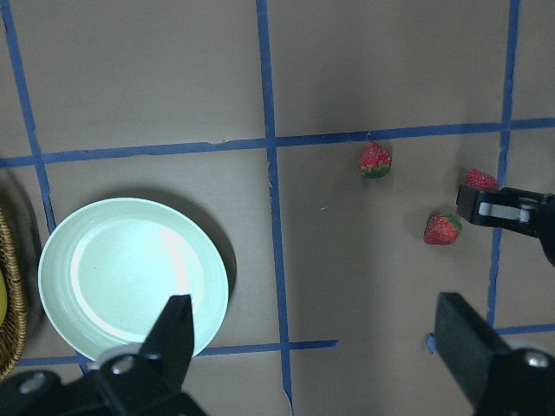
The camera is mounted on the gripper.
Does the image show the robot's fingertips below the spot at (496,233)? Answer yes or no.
yes
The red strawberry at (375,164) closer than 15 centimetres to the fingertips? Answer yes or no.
no
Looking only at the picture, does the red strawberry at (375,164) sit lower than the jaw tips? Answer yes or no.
no
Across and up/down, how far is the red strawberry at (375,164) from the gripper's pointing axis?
right: 6.9 centimetres; up: 3.1 centimetres
